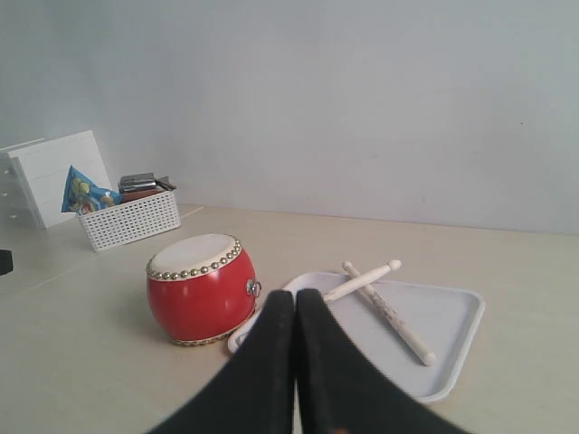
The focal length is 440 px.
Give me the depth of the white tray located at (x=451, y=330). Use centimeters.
47.6
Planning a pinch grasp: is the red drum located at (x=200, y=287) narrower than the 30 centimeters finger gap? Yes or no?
yes
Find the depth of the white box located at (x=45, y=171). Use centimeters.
127.2
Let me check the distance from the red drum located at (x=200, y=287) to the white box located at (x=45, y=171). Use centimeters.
96.7
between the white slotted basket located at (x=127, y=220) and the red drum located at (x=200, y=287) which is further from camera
white slotted basket
